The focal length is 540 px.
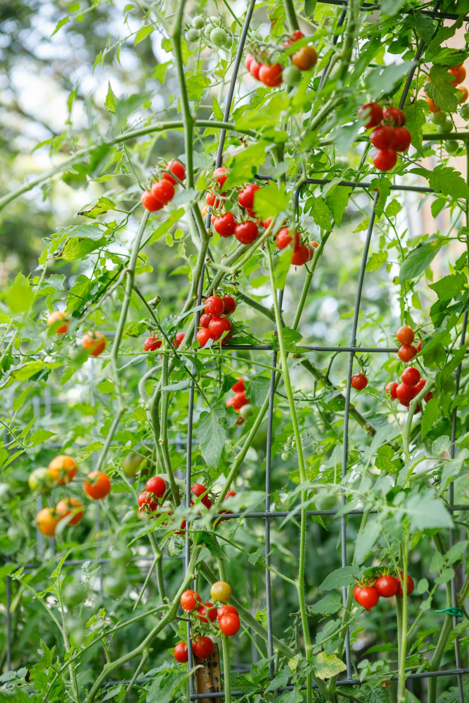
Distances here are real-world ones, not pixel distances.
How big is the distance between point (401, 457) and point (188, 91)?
2.60 ft

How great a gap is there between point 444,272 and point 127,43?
330 cm

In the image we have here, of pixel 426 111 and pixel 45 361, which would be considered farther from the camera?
pixel 426 111

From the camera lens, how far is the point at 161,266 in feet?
5.79

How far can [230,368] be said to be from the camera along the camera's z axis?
92cm

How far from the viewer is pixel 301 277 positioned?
469cm

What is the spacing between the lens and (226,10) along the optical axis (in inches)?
99.4

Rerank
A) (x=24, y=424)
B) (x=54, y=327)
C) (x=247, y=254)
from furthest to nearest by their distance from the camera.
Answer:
(x=24, y=424) > (x=247, y=254) > (x=54, y=327)

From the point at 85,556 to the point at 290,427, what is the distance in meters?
0.98

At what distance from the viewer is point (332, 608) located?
0.85 metres

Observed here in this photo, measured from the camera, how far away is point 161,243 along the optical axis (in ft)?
14.1

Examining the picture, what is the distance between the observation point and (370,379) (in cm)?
173

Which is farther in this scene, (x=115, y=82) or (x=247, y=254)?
(x=115, y=82)

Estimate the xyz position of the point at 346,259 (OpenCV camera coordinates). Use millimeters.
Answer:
(927, -756, 4449)

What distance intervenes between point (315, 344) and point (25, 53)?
11.3ft

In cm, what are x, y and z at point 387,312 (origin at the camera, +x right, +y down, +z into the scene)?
(60, -15, 209)

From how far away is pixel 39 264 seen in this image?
0.99 m

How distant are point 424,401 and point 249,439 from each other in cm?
52

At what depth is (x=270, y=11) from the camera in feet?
3.65

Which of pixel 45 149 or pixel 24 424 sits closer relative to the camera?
pixel 45 149

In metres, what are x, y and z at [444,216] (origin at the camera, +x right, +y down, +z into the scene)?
(1.20, -0.77, 3.08)

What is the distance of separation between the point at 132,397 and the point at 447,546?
3.97 ft

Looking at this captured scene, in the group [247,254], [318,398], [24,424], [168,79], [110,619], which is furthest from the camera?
[168,79]
